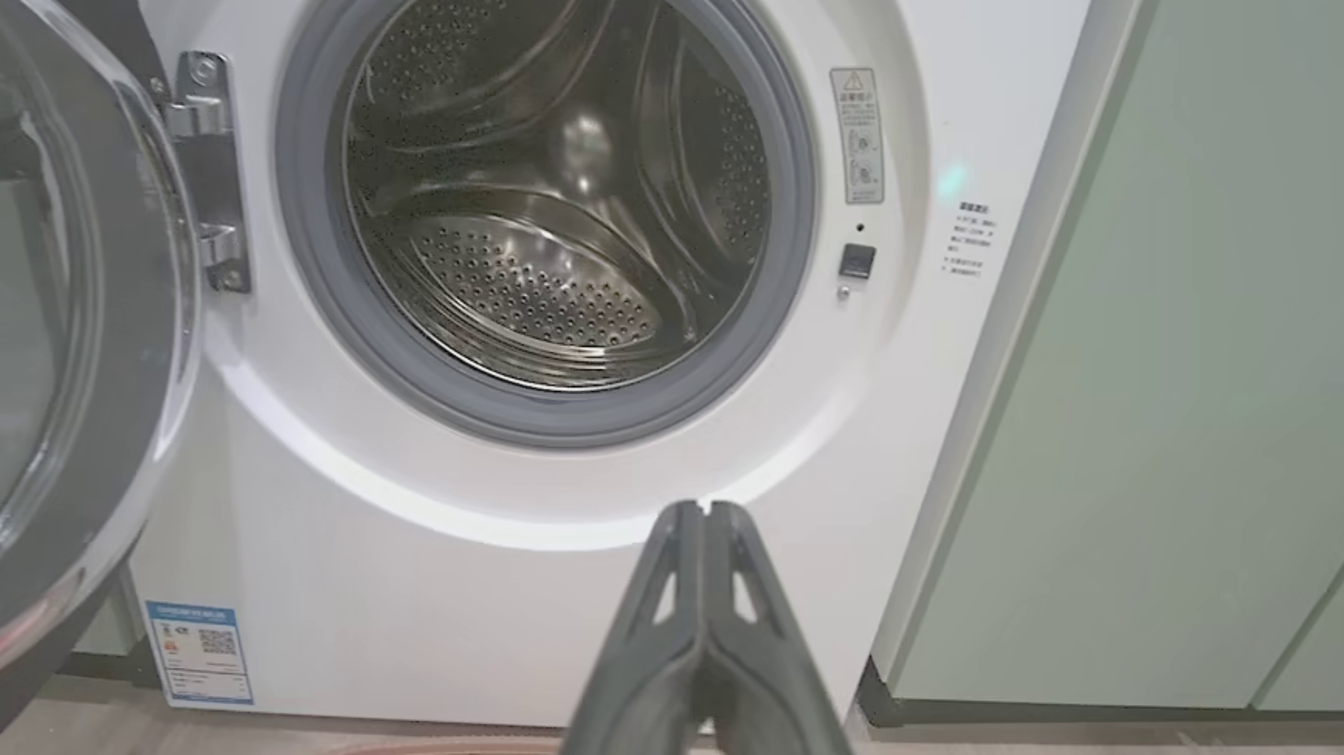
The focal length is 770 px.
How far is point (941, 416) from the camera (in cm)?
56.4
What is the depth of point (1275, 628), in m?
0.750
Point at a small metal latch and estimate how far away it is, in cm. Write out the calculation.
Position in the image: (197, 112)
Opposite edges: (192, 51), (219, 290)
Size in pixels = sqrt((219 - 192)^2 + (290 - 51)^2) = 241 px
True size ≈ 14.1 cm
Distance = focal length * true size / size in pixels = 770 * 14.1 / 241 = 45.0 cm
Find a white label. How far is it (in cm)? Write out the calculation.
Position in the image: (859, 117)
Opposite edges: (852, 68), (868, 203)
Size in pixels = sqrt((868 - 852)^2 + (203 - 68)^2) = 136 px
True size ≈ 8.2 cm
Distance = focal length * true size / size in pixels = 770 * 8.2 / 136 = 46.4 cm
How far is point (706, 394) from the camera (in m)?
0.562
